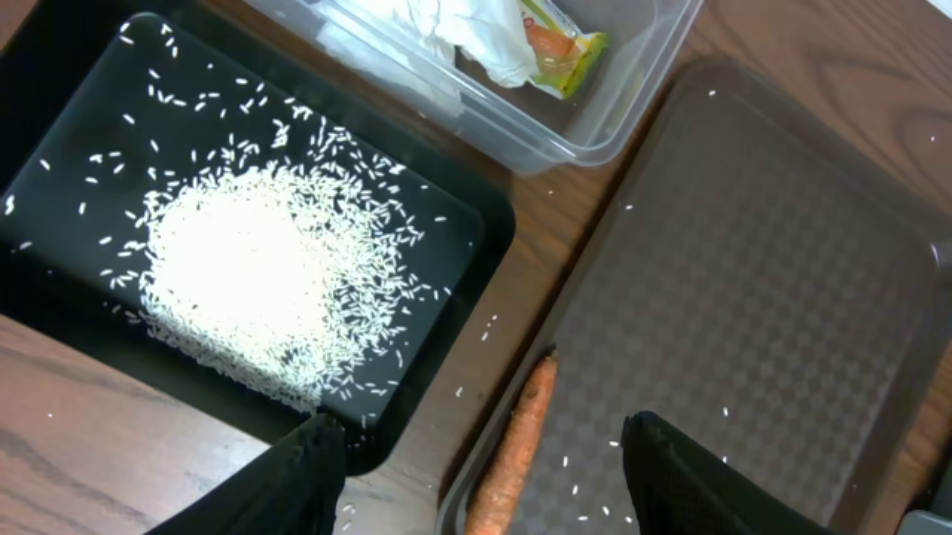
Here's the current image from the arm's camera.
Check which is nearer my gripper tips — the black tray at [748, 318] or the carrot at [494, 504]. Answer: Pretty sure it's the carrot.
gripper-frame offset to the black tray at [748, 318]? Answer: You'd move 202 mm to the right, 120 mm down and 236 mm forward.
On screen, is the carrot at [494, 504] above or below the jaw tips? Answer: In the camera image, the carrot at [494, 504] is below the jaw tips.
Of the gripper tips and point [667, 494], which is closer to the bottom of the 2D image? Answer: Point [667, 494] is closer to the bottom edge than the gripper tips.
